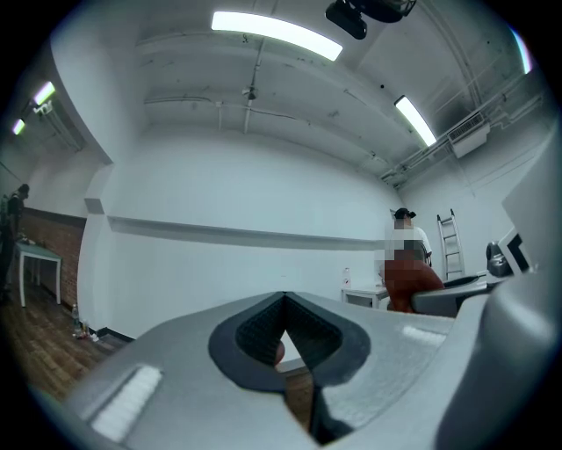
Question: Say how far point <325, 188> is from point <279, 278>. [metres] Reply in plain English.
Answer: The actual distance between point <325, 188> and point <279, 278> is close to 1.36 meters.

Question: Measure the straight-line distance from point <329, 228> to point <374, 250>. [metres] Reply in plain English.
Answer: The distance of point <329, 228> from point <374, 250> is about 1.13 meters.

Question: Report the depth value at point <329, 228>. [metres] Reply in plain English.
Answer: The camera sees point <329, 228> at a depth of 1.63 meters.

